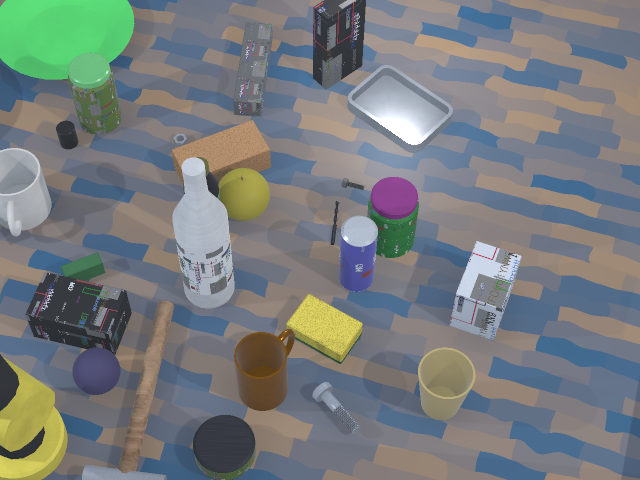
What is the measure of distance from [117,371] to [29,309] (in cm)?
15.7

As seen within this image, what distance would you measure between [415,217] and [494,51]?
1.485 feet

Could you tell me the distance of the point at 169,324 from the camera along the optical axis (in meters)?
1.694

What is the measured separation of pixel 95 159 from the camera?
6.159 ft

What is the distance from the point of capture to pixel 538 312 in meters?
1.729

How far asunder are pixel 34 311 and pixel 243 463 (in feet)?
1.220

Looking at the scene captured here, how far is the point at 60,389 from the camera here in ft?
5.419

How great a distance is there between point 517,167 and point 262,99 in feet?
1.422

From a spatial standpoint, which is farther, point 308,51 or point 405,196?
point 308,51

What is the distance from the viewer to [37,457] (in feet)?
5.111

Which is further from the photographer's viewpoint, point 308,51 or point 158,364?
point 308,51

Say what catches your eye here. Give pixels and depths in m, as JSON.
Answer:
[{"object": "box", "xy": [78, 313], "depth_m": 1.643}, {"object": "jar", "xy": [394, 215], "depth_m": 1.681}]

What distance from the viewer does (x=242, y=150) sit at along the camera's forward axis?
183.0cm

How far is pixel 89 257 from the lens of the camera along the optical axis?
1.737m

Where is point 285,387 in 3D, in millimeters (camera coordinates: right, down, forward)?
(-48, 207, 1622)

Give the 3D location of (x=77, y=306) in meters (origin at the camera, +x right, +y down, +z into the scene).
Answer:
(-0.345, 0.095, 1.649)

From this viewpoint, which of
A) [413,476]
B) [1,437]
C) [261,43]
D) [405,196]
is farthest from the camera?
[261,43]

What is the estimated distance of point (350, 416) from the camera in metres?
1.614
